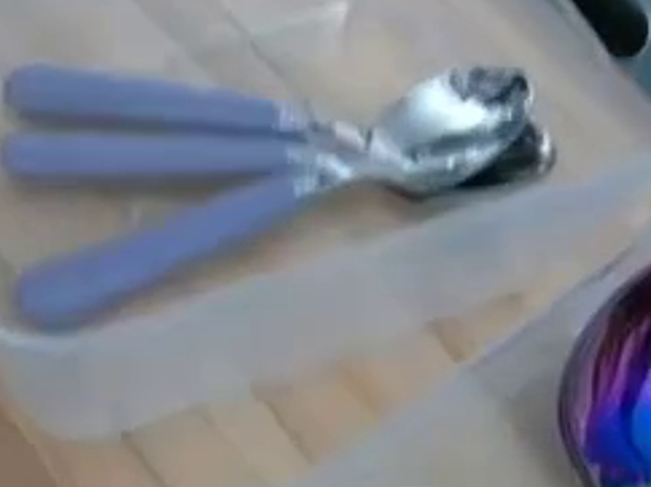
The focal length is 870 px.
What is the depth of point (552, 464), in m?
0.243
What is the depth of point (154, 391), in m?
0.240
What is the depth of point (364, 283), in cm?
26.0
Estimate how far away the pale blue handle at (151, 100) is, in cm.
26.4
